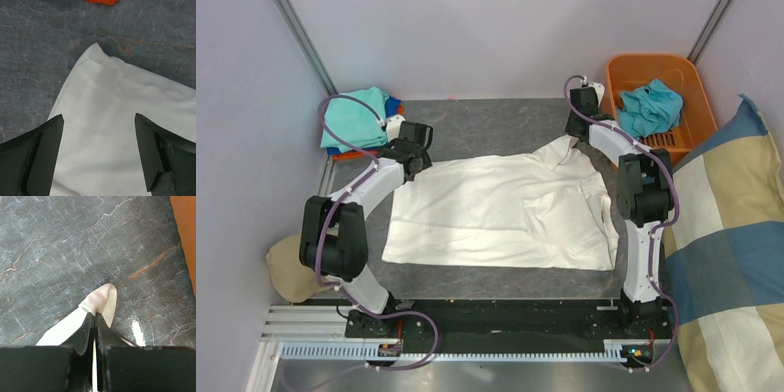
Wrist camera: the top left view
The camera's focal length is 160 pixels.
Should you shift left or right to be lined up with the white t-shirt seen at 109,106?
I'd say right.
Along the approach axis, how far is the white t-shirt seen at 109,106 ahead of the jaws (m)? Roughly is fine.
Approx. 0.06m.
